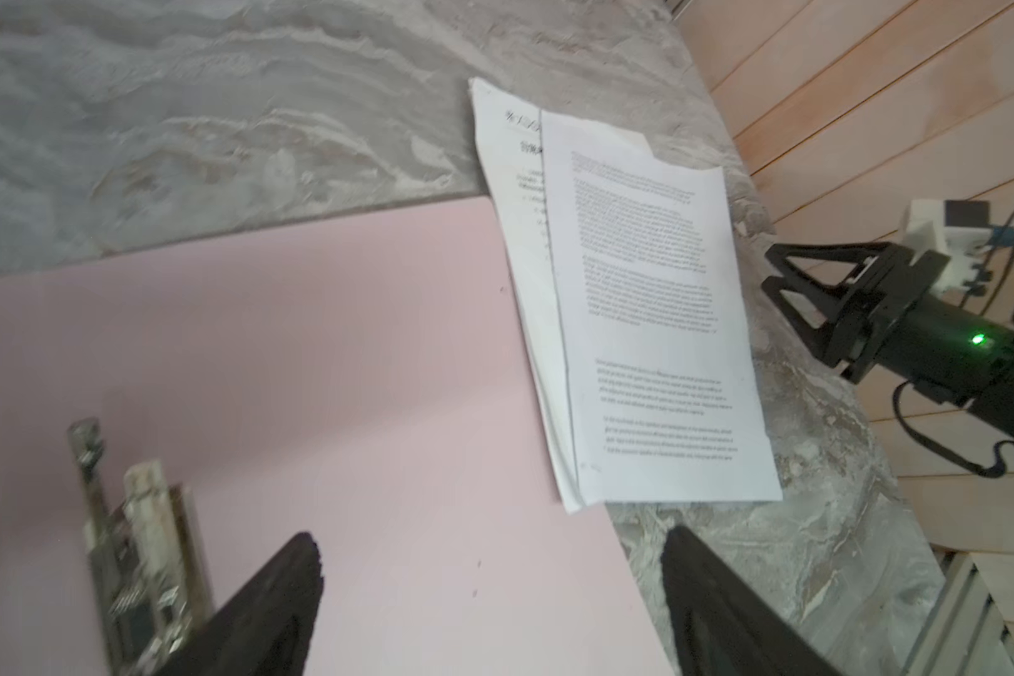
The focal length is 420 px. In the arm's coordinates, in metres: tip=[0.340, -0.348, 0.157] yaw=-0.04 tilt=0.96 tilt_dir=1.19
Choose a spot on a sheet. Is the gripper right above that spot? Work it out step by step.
Sheet: pixel (671, 439)
Where the gripper would land: (366, 533)
Error right in the image ≈ 0.223 m
Error up in the image ≈ 0.055 m
Image right, in the arm's axes = (cos(yaw), sin(yaw)) = (cos(-0.04), sin(-0.04)) = (0.999, -0.040)
Image up, in the arm's axes = (-sin(yaw), cos(yaw)) = (0.040, 0.999)
Move = error right * image right + error up * image up = 0.223 * (0.999, -0.040) + 0.055 * (0.040, 0.999) = (0.225, 0.046) m
Goal = tip + move = (0.340, -0.348) + (0.225, 0.046) = (0.565, -0.302) m
Distance to move = sqrt(0.225^2 + 0.046^2) = 0.230 m
Lined up (within 0.02 m)? 0.230 >= 0.02, so no
